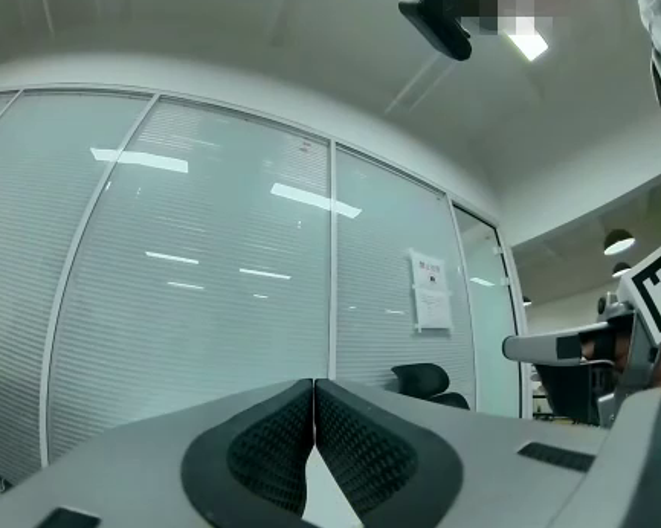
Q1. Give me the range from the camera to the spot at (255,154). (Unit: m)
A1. 1.211 m

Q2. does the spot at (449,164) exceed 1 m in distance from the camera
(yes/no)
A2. yes

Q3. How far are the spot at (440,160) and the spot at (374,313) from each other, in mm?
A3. 1964 mm

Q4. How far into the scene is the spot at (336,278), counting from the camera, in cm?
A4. 116.3 cm

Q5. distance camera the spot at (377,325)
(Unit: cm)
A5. 119.3 cm

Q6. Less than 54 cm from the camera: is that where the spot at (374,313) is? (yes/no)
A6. no

